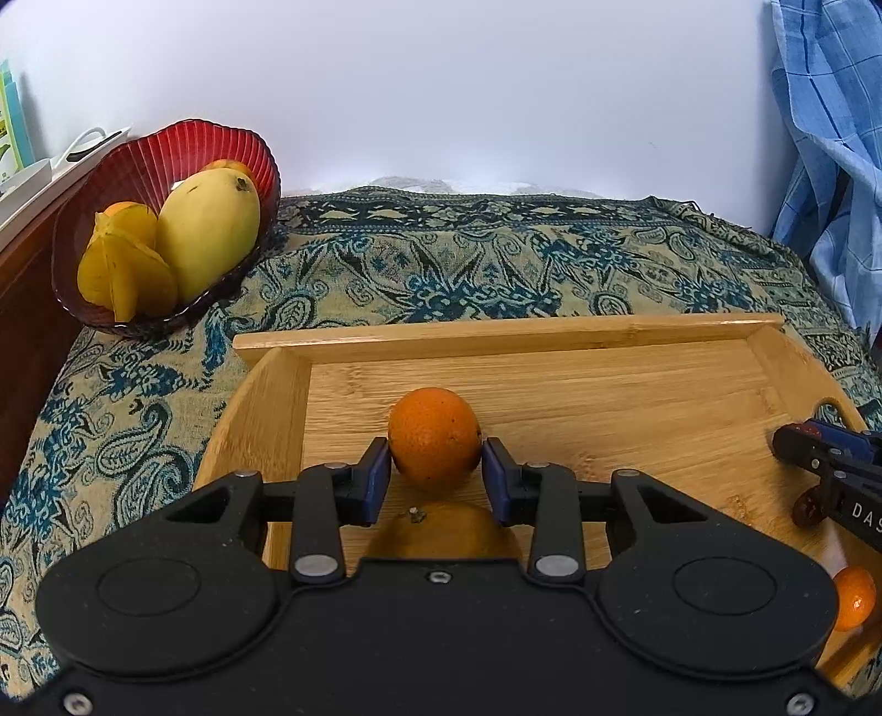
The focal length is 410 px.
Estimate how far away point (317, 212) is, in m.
0.39
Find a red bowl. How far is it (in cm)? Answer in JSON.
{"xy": [142, 170], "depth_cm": 30.2}
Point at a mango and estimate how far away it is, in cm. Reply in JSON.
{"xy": [209, 220], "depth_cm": 23.8}
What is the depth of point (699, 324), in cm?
23.4
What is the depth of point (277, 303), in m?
0.28
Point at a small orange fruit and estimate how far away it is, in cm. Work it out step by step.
Location: (433, 426)
Edge pixels: (434, 387), (434, 492)
Apparent span = 492 - 387 = 105 px
Real span: about 3.9 cm
Distance from the camera = focal length * real span / apparent span = 410 * 3.9 / 105 = 15.2 cm
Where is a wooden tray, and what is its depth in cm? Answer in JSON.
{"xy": [681, 399], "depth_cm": 21.1}
